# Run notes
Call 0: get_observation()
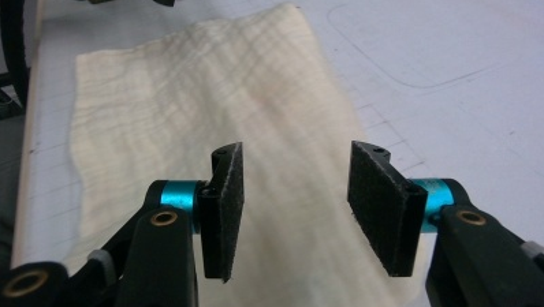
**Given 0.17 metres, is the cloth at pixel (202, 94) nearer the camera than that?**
Nope

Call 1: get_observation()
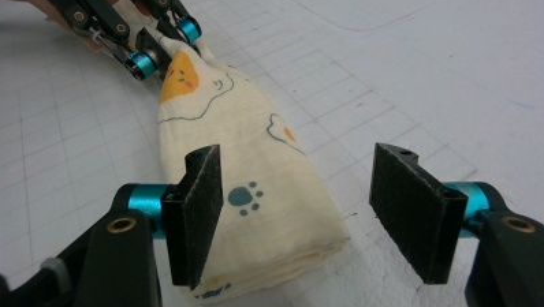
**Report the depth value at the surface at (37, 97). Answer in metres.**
~0.219 metres

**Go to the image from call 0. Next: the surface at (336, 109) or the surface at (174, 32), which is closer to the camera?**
The surface at (336, 109)

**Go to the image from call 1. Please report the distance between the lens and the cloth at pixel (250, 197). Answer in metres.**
~0.121 metres

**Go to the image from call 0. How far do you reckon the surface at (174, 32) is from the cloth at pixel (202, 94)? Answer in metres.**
~0.105 metres

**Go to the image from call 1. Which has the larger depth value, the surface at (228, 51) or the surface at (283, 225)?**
The surface at (228, 51)

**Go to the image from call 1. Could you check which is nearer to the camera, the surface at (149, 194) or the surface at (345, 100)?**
The surface at (149, 194)

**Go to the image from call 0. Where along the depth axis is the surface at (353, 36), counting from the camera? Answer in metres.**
~0.285 metres

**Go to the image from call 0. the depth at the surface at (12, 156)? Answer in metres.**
~0.299 metres

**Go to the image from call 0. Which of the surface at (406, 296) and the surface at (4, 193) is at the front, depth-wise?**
The surface at (406, 296)

